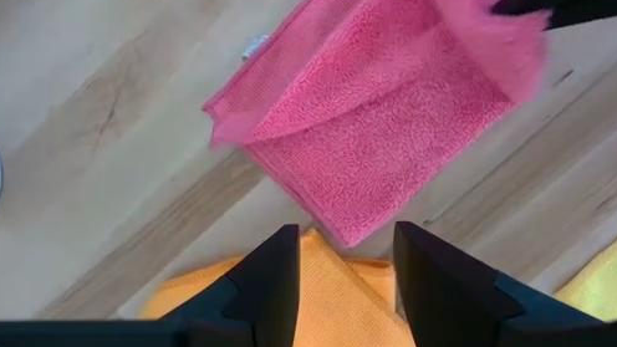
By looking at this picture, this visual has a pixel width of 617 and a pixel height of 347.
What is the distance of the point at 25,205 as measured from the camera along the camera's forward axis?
0.932 ft

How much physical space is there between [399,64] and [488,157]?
0.286 ft

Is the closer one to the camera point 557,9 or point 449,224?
point 557,9

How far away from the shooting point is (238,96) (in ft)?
0.88

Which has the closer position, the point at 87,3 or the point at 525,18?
the point at 525,18

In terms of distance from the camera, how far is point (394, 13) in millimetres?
251

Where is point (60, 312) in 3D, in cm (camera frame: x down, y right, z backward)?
(10.2, -18.1, -29.1)

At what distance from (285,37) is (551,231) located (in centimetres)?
22.3

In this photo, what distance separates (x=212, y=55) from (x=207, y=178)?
0.08m

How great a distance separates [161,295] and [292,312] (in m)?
0.21

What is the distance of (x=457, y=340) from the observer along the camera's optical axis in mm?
71

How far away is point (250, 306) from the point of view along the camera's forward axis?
0.06 metres

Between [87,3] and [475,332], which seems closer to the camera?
[475,332]

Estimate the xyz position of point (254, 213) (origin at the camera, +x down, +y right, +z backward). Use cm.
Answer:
(2.7, -3.7, -27.9)

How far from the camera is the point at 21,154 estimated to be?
0.28 m

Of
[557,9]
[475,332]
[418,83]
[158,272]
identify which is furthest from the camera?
[158,272]

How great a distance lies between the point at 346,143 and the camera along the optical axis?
26.5 cm

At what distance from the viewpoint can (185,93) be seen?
0.893 feet

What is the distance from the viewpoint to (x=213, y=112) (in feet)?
0.90

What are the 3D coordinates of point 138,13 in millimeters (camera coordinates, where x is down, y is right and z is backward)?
(-108, -114, -268)

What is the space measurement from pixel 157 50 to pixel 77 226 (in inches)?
5.39

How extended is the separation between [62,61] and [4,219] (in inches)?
4.78

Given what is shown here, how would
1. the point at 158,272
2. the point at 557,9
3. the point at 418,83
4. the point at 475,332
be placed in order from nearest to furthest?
the point at 475,332 < the point at 557,9 < the point at 418,83 < the point at 158,272
